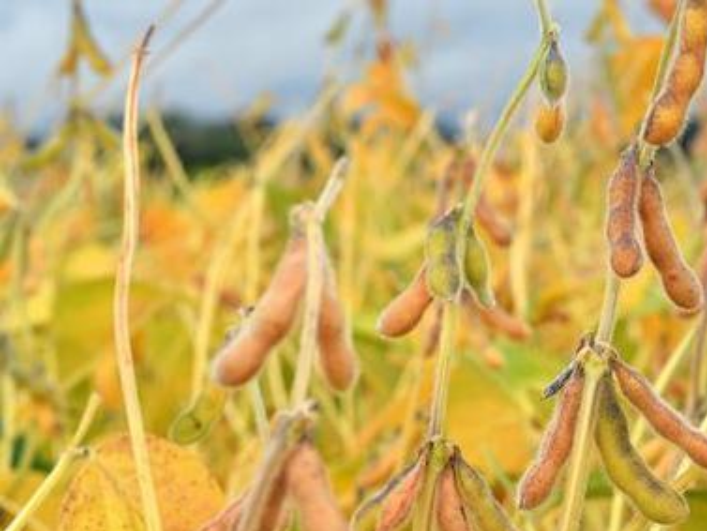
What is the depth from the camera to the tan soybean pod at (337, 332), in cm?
32.0
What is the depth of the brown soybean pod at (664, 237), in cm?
37.5
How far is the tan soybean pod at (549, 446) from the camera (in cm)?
36.6
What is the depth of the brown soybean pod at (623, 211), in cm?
36.4
